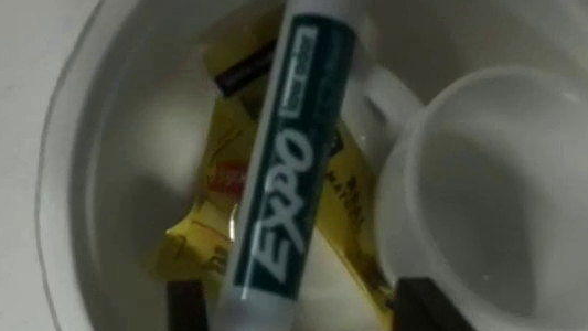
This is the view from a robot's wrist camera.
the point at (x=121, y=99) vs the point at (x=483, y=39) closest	The point at (x=121, y=99).
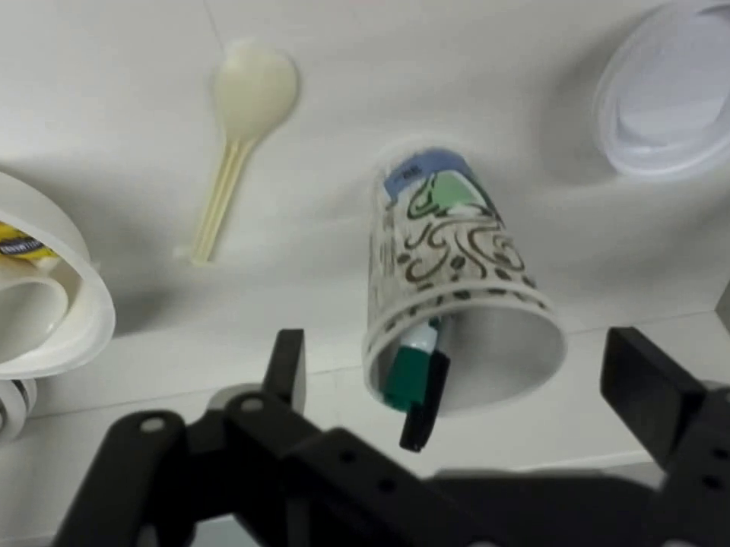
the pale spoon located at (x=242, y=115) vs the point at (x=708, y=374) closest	The pale spoon located at (x=242, y=115).
